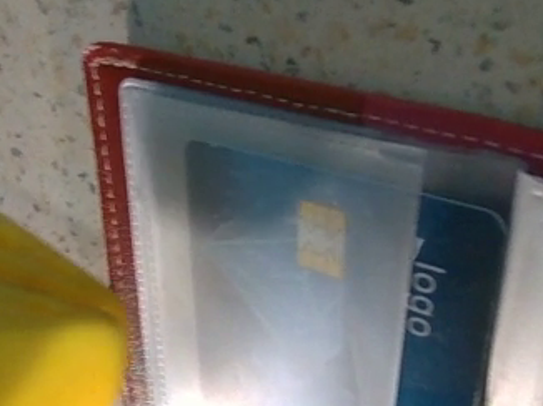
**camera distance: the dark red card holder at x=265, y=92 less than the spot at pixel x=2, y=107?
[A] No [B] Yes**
[B] Yes

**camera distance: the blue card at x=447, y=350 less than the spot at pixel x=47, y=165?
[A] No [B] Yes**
[B] Yes

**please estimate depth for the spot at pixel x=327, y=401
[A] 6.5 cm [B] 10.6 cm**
[B] 10.6 cm

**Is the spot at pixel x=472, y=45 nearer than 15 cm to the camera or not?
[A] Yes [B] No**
[A] Yes

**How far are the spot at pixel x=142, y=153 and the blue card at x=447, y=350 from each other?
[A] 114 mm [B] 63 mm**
[B] 63 mm

